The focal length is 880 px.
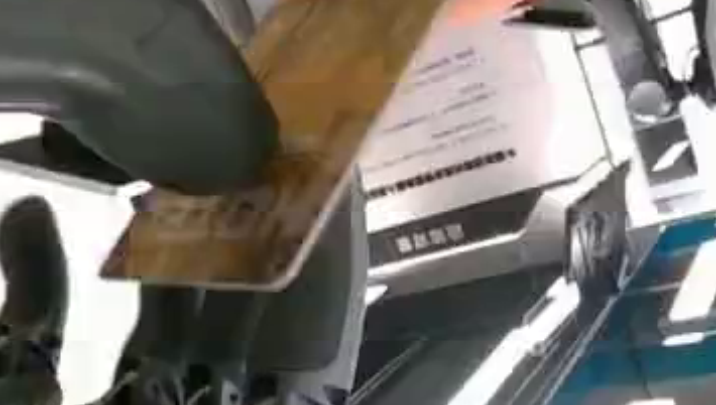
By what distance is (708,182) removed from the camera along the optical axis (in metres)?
6.183

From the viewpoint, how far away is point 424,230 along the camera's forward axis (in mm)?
6716

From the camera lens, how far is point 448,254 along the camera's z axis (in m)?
6.495

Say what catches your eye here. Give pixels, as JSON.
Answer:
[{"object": "card", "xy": [323, 77]}]

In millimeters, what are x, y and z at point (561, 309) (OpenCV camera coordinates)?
(1088, 588, 4814)

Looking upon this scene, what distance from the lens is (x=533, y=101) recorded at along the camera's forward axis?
6339 millimetres

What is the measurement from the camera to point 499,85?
6.398 meters

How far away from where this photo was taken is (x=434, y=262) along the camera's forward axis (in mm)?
6522

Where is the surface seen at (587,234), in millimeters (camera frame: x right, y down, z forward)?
(1229, 186, 4867)

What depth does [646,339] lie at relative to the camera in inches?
169.02

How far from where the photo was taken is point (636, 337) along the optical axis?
14.372 ft

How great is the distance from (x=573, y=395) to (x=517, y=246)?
2.495 m
